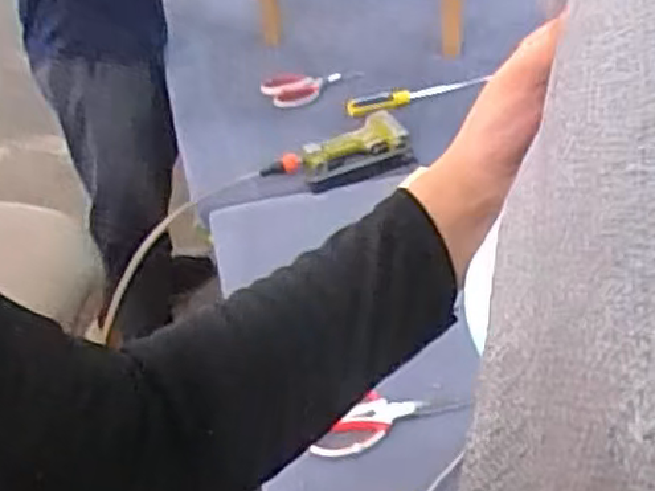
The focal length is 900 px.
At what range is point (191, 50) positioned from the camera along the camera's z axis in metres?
2.039

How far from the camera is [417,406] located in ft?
3.438

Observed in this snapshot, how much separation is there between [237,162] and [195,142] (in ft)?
0.354

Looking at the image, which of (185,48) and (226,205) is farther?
(185,48)

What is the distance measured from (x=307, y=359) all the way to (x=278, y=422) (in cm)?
4.1

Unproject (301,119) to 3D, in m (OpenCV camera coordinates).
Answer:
(-0.047, -0.234, 1.728)

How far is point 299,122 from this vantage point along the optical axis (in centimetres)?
172.4

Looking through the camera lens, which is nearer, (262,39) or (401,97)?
(401,97)

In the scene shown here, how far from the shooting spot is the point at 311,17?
7.070ft

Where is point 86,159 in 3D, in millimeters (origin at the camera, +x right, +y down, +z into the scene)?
(-525, -185, 2071)

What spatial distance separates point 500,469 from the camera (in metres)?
0.200

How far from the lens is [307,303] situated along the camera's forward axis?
1.744ft

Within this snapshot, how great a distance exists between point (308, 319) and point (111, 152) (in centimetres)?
158.8

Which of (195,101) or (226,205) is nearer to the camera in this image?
(226,205)

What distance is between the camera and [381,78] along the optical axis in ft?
5.782

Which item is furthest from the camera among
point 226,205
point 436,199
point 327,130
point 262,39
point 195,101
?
point 262,39

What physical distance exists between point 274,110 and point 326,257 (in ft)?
4.092

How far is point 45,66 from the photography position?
74.03 inches

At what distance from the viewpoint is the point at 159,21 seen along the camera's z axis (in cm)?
195.8

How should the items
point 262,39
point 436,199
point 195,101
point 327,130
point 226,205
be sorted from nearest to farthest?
point 436,199
point 226,205
point 327,130
point 195,101
point 262,39

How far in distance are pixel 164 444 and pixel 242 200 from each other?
99.3 cm

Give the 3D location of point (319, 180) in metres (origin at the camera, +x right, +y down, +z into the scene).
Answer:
(-0.011, -0.104, 1.480)

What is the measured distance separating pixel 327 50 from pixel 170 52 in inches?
13.62
